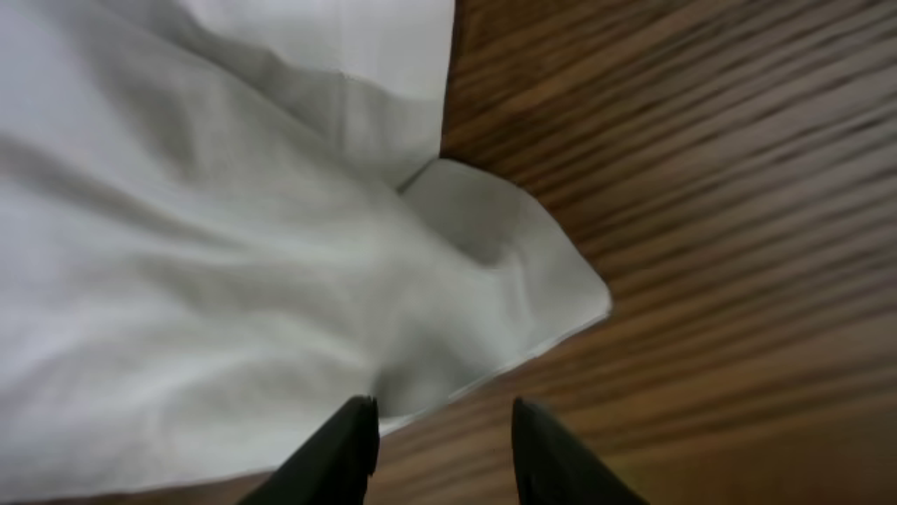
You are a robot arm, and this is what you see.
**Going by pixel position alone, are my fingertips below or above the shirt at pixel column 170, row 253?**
Below.

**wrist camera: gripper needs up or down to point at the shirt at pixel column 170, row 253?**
Up.

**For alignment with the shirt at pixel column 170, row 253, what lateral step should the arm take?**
0.08 m to the left.

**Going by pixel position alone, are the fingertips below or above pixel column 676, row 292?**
Below.

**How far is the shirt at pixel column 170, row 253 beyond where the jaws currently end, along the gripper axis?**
0.04 m.

